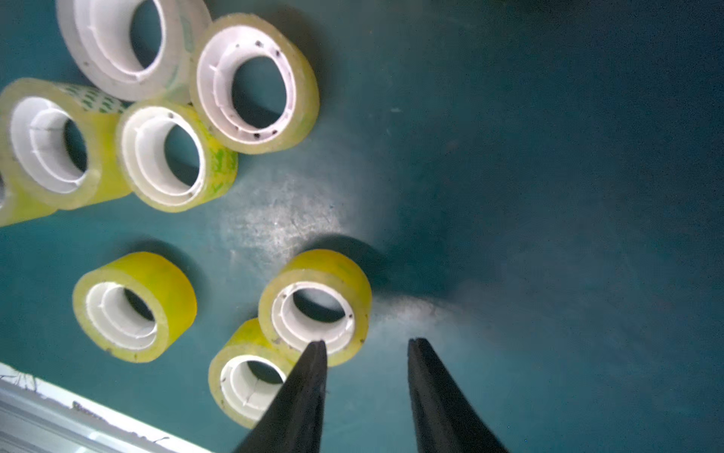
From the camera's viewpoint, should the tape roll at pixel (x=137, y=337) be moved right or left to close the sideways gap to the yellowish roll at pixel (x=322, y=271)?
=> Right.
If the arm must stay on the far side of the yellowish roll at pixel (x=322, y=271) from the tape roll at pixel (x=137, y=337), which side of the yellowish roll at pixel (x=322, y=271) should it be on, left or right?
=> Right.
